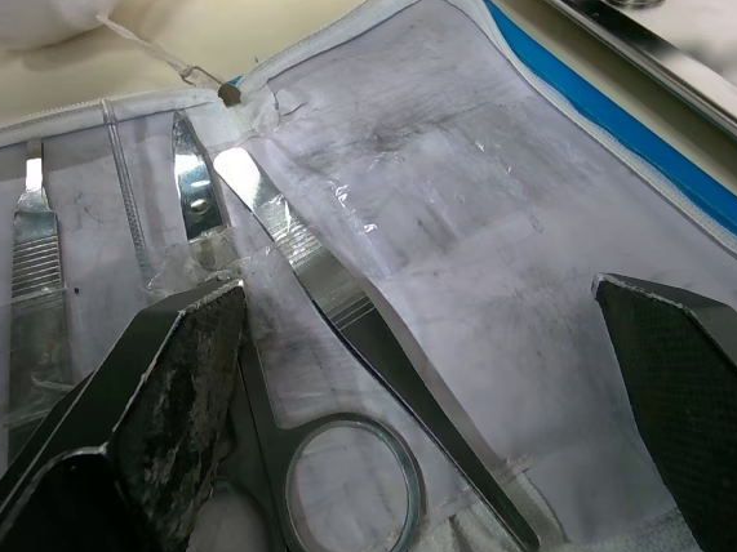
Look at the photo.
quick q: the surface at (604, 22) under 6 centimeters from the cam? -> No
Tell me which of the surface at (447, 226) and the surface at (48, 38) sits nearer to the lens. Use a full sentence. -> Checking the surface at (447, 226) against the surface at (48, 38), the one with less depth is the surface at (447, 226).
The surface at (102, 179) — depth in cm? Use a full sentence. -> The surface at (102, 179) sits 14.2 centimeters from the camera.
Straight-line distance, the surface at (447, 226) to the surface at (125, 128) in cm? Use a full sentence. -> The straight-line distance between the surface at (447, 226) and the surface at (125, 128) is 10.1 centimeters.
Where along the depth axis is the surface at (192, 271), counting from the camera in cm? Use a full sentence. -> The distance between the lens and the surface at (192, 271) is 11.7 centimeters.
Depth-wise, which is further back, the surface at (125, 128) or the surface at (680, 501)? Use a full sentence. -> In this photo, of the surface at (125, 128) and the surface at (680, 501), the more distant one is the surface at (125, 128).
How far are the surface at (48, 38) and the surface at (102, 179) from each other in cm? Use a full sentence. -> The segment joining the surface at (48, 38) and the surface at (102, 179) has a length of 8.9 centimeters.
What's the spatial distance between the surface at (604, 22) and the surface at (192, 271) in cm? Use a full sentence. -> The distance of the surface at (604, 22) from the surface at (192, 271) is about 14.6 centimeters.
